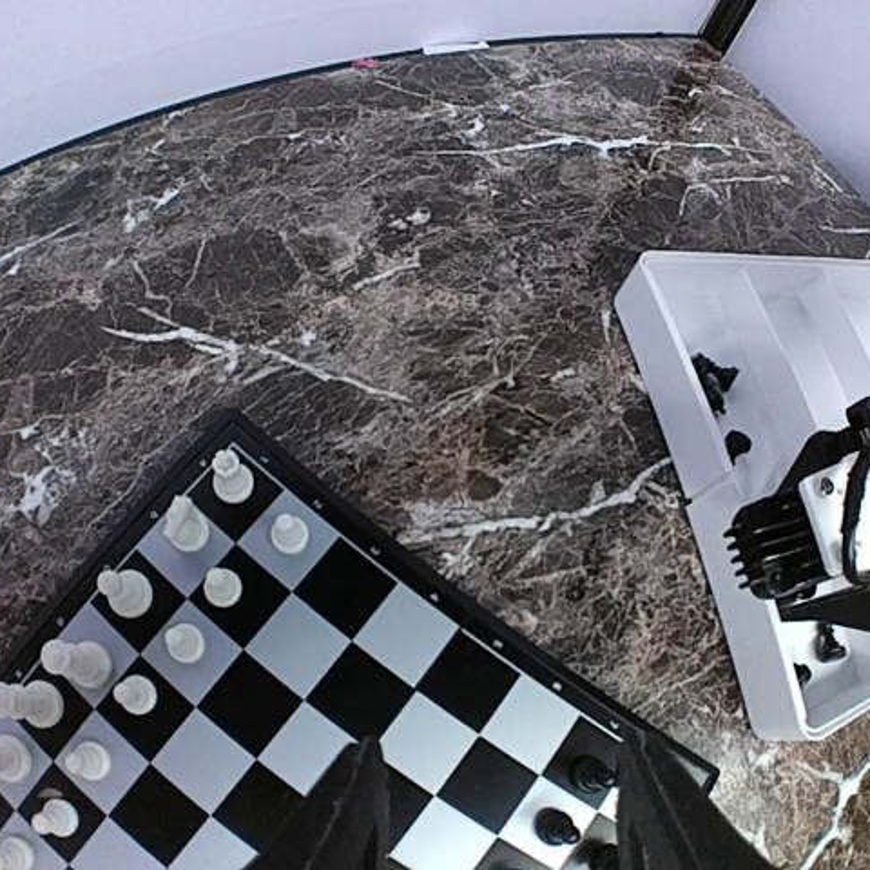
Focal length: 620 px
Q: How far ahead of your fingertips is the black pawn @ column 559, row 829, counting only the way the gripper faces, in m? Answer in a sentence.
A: Along where the gripper points, the separation between its tips and the black pawn @ column 559, row 829 is 0.073 meters.
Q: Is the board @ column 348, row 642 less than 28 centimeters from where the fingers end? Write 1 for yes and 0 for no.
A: 1
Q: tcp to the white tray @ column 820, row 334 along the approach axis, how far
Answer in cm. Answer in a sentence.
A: Counting only the direction the gripper points, the white tray @ column 820, row 334 is ahead of the jaw tips by 33.0 centimeters.
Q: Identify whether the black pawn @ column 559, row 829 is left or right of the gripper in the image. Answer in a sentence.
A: Aligning the TCP with the black pawn @ column 559, row 829 requires a shift to the right.
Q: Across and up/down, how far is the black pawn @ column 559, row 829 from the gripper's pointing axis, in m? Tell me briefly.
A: Shift 0.026 meters right and 0.149 meters down.
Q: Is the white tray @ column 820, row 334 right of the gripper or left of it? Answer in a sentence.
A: The lateral correction needed for the white tray @ column 820, row 334 is to the right.
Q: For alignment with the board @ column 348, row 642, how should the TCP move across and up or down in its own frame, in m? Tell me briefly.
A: You'd move 0.060 meters left and 0.086 meters down.
